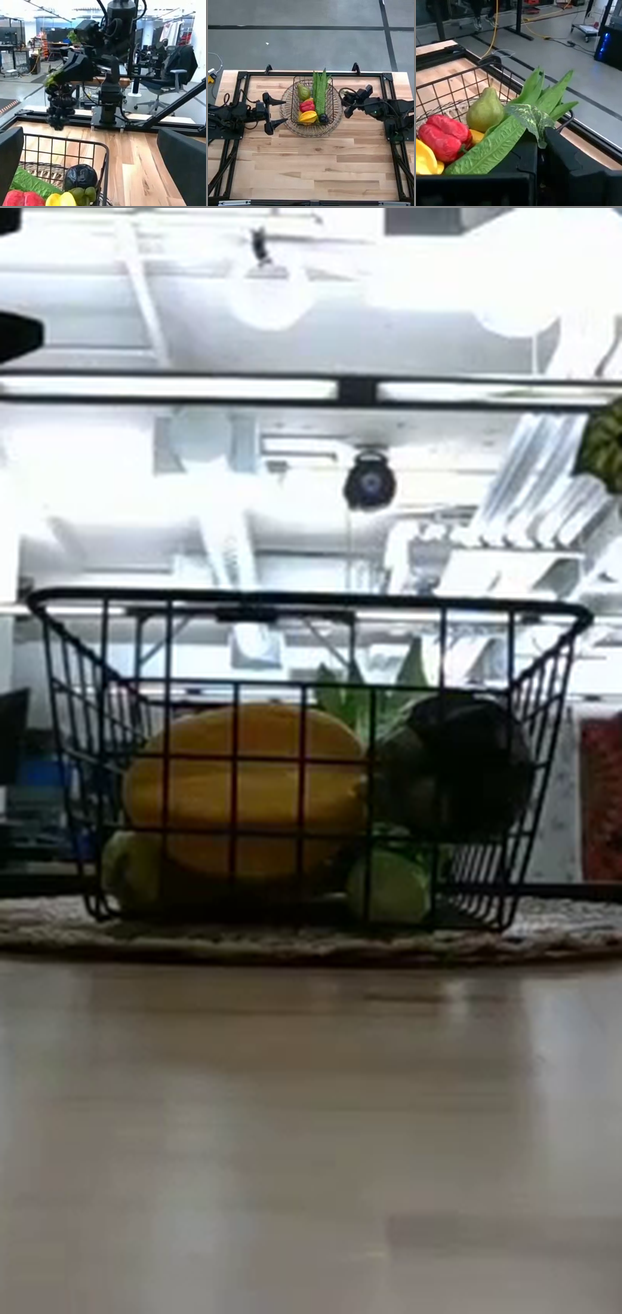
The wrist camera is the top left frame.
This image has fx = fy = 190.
Moving straight along its axis, the tool tip reaches the level of the grapes at column 59, row 103 after 10.3 inches.
From the hand's current position, the grapes at column 59, row 103 is to the left.
